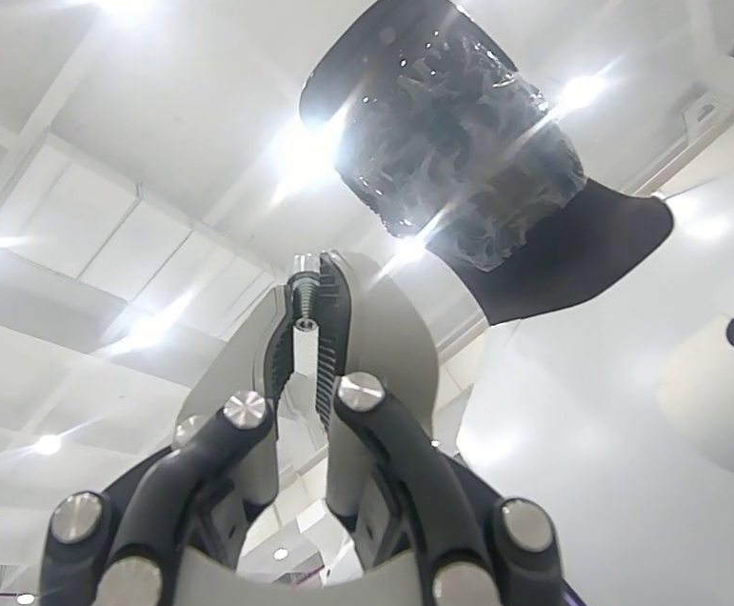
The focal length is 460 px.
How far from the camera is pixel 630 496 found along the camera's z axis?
0.21m

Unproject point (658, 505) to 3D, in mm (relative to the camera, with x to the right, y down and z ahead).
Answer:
(118, 81, 203)

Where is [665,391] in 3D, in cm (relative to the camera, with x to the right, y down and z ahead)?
(12.7, 3.7, 21.5)

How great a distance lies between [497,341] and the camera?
1.141 ft

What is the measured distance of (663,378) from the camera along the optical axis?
21.9 cm

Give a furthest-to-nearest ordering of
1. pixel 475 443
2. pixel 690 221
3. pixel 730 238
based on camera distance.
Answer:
pixel 475 443 → pixel 690 221 → pixel 730 238

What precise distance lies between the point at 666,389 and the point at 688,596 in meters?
0.08

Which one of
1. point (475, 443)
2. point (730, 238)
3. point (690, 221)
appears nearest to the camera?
point (730, 238)

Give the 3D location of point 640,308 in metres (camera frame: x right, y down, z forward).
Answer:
(0.135, 0.002, 0.248)

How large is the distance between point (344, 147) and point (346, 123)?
1.8 cm

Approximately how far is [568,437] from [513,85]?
0.23 meters

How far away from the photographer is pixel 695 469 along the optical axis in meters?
0.20

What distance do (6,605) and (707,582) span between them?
746.6 cm

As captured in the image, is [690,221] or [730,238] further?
[690,221]

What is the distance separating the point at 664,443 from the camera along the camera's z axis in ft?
0.68

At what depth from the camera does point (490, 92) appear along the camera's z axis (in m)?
0.32

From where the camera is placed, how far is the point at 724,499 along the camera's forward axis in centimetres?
18.4

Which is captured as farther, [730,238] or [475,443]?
[475,443]

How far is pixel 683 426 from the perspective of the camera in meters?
0.20

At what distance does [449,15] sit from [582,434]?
0.29 m

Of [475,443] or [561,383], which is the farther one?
[475,443]

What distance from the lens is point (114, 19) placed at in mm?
2510

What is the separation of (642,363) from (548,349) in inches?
2.32
